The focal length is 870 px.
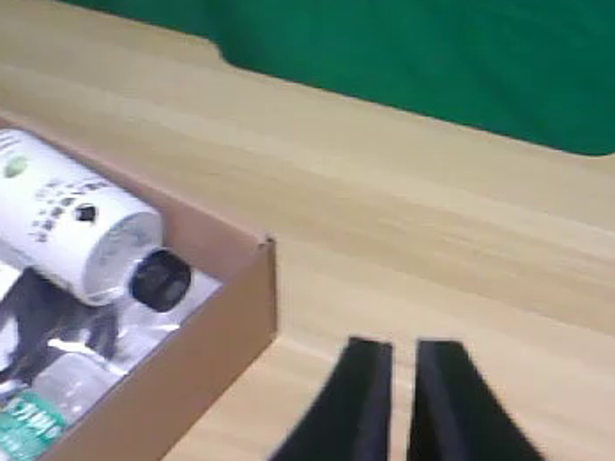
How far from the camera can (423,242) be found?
1.868 ft

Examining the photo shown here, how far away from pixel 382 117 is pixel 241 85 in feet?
0.39

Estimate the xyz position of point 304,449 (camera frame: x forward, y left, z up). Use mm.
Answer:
(89, 0, -22)

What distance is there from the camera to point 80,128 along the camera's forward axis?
2.209 feet

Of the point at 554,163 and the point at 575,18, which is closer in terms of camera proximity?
the point at 554,163

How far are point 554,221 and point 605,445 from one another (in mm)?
174

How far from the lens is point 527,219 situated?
1.905 feet

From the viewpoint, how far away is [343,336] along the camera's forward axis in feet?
1.69

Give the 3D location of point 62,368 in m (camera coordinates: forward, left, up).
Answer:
(0.435, 0.116, -0.066)

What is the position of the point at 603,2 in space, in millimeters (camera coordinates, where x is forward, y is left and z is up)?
(895, -314, 243)

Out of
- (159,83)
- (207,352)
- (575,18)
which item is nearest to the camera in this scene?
(207,352)

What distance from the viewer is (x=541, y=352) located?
499 mm

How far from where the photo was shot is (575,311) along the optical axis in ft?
1.71

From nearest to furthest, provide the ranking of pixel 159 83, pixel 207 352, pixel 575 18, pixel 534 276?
pixel 207 352, pixel 534 276, pixel 159 83, pixel 575 18

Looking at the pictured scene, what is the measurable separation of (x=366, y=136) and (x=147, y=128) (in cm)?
16.4

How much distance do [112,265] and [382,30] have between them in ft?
2.23

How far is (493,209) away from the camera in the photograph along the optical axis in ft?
1.94

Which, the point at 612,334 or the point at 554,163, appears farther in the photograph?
the point at 554,163

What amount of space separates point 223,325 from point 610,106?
2.210 ft

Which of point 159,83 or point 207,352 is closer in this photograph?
point 207,352

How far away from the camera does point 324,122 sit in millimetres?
669

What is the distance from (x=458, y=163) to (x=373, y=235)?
0.10 metres

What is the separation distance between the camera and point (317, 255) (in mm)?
565
